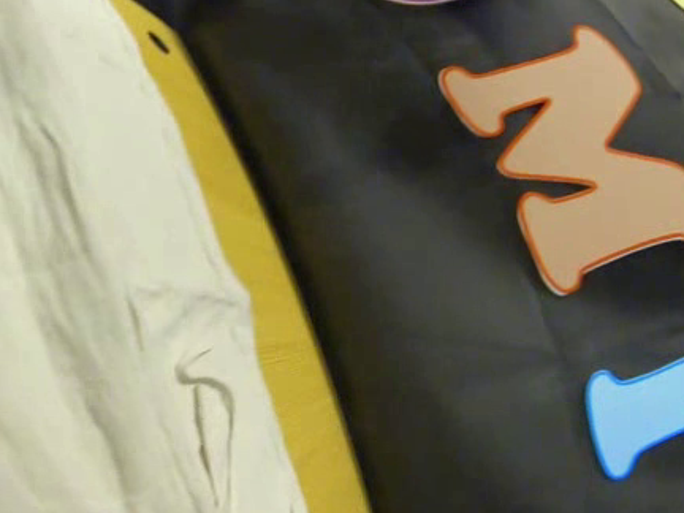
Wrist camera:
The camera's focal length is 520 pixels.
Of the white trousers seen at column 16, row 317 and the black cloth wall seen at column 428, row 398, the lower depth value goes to the white trousers.
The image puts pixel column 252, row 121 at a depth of 0.835 m.
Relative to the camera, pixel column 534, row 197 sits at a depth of 0.668 m.
